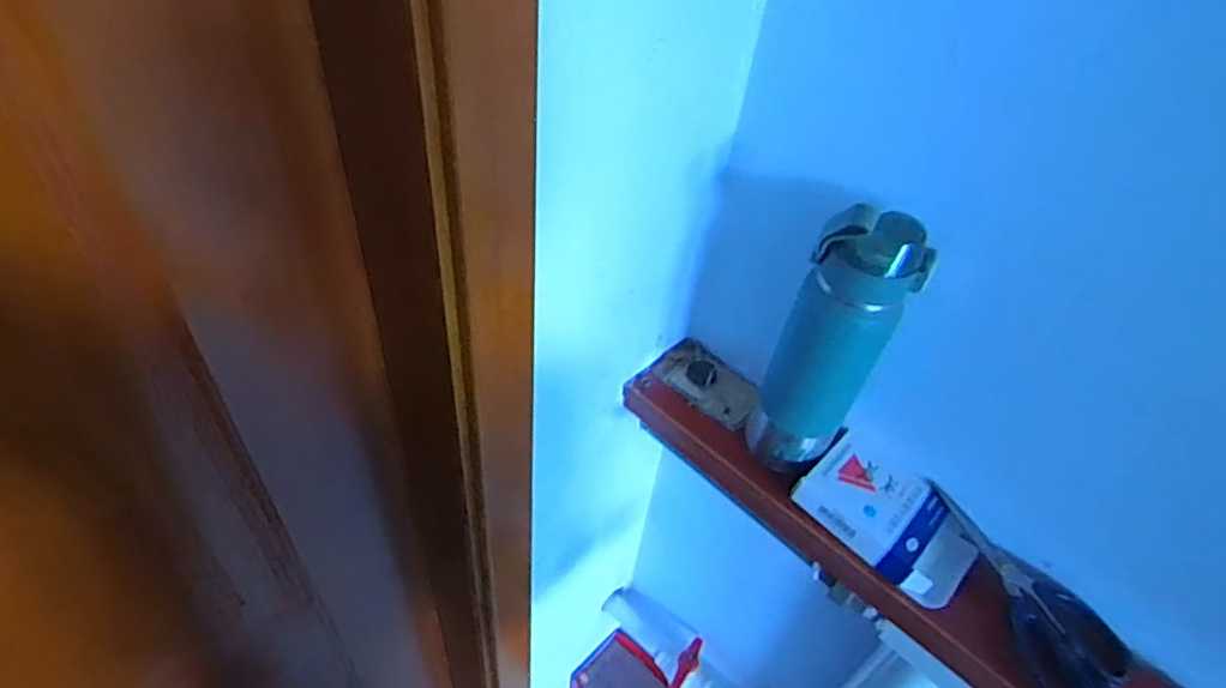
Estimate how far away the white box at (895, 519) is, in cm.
60.7
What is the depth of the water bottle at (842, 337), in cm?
56.1
